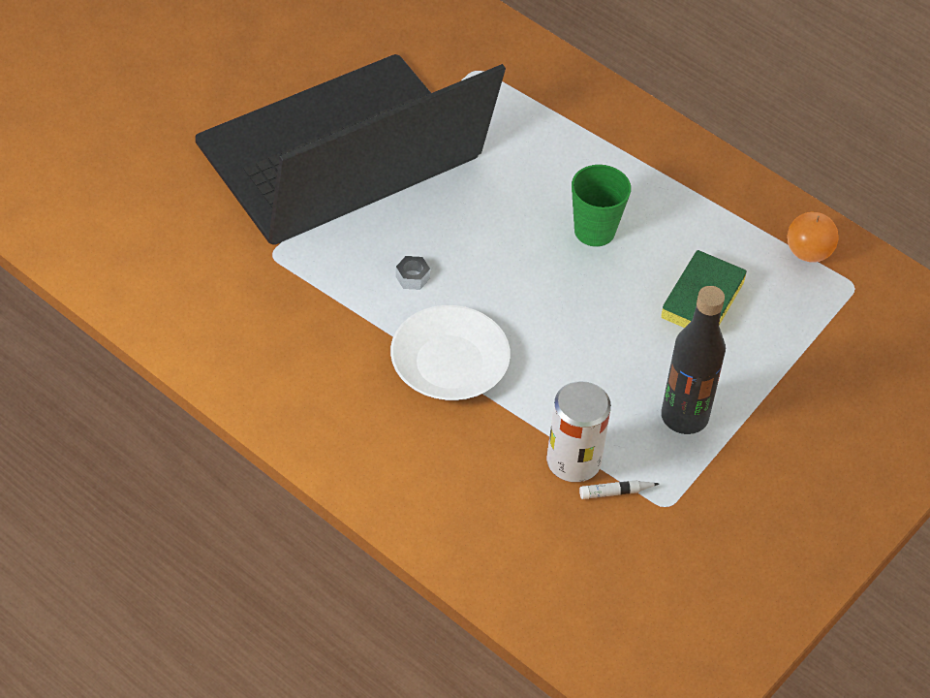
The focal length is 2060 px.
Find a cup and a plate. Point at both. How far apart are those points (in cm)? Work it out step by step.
Cup: pixel (599, 203), depth ≈ 271.0 cm
Plate: pixel (449, 352), depth ≈ 257.4 cm
Difference in the image plane ≈ 27.7 cm
Depth difference = 271.0 − 257.4 = 13.6 cm
Straight-line distance = √(difference in the image plane² + depth difference²) = √(27.7² + 13.6²) = 30.9 cm
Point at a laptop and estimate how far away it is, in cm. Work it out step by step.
Pixel: (350, 153)
Edges: (231, 191), (501, 81)
Size in the image = √((501 − 231)² + (191 − 81)²) = 292 px
True size ≈ 38.8 cm
Distance from the camera = focal length × true size ÷ size in the image = 2060 × 38.8 ÷ 292 = 273.7 cm
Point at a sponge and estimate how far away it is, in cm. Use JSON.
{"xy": [697, 278], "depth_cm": 263.9}
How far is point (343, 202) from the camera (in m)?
2.675
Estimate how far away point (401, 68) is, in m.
2.865
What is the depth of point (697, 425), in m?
2.508
